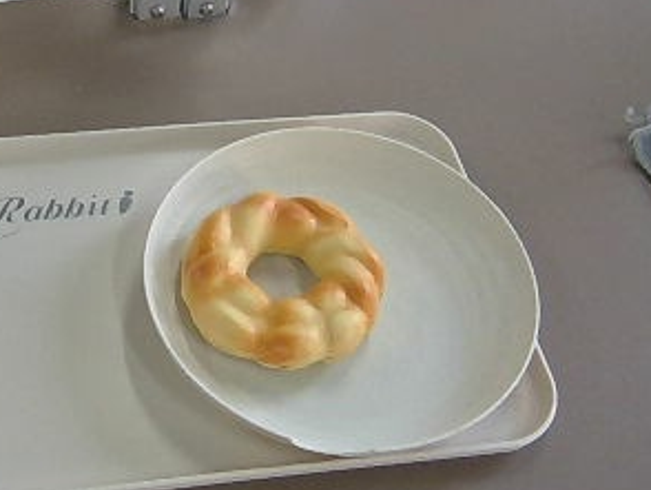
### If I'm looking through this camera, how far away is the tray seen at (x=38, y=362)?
49.4 cm

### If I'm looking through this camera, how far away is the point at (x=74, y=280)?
52.7 cm

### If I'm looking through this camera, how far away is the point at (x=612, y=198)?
62.2 cm

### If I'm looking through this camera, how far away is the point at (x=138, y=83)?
62.2 cm

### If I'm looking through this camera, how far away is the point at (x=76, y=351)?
50.1 cm

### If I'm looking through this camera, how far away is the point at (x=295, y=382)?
50.8 cm

